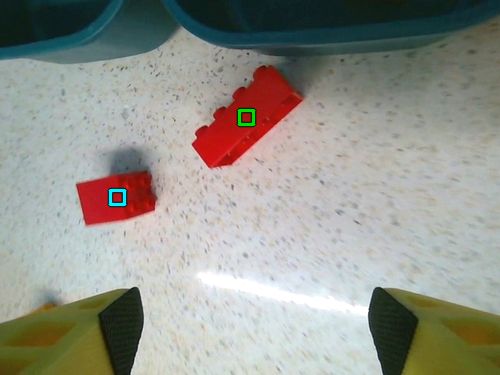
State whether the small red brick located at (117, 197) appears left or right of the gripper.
Left.
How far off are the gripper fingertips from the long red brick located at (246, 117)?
0.104m.
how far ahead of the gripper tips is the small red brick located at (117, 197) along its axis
0.112m.
